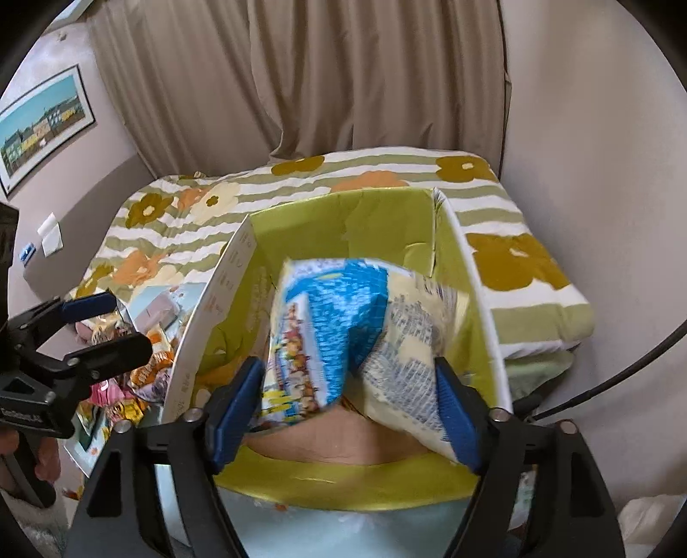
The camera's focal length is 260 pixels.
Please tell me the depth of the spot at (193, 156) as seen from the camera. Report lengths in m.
1.271 meters
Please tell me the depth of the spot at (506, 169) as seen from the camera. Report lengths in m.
0.984 meters
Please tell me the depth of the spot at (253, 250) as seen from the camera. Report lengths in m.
0.315 meters
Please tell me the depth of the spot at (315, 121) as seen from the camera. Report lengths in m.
1.077 meters
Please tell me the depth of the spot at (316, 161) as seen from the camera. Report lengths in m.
1.057 meters
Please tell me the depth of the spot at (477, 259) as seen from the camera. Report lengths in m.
0.515 meters
